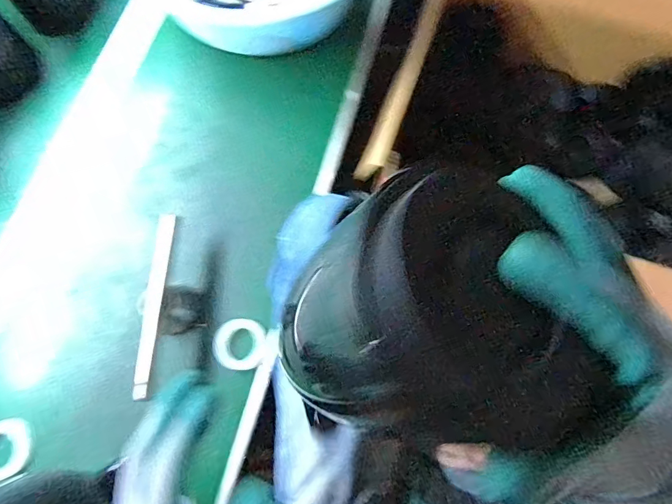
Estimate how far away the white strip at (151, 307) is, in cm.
47.9
